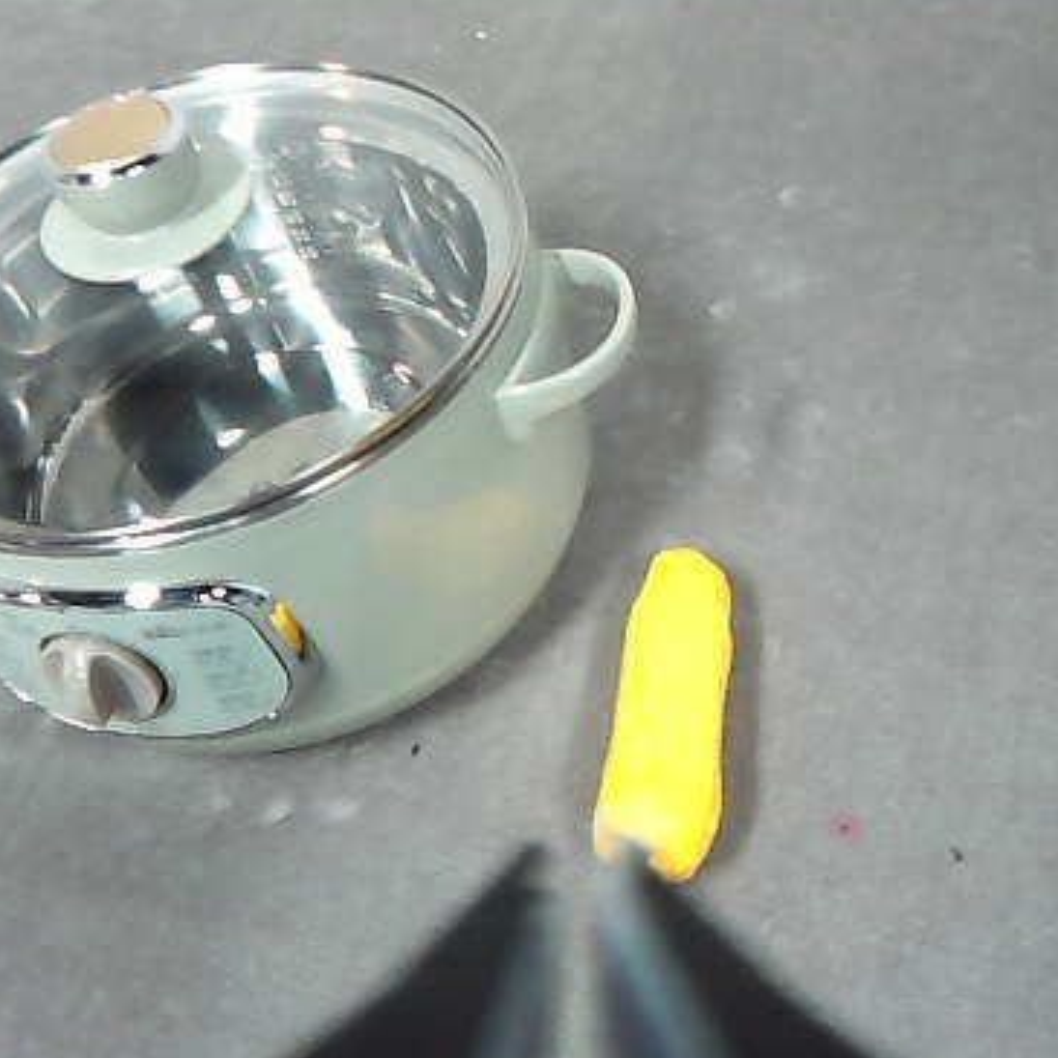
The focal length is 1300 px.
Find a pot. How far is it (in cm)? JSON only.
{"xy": [210, 389], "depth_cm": 54.5}
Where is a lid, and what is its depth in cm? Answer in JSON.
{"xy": [256, 308], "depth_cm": 52.9}
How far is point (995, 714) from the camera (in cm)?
45.6
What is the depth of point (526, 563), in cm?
47.0
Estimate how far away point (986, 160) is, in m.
0.632
